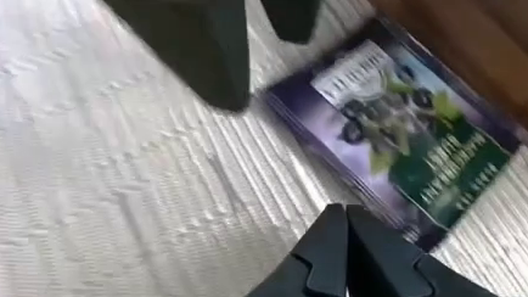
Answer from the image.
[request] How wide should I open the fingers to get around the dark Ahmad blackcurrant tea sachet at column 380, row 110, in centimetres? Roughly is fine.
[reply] 7cm
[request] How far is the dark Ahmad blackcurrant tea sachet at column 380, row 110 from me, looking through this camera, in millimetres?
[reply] 139mm
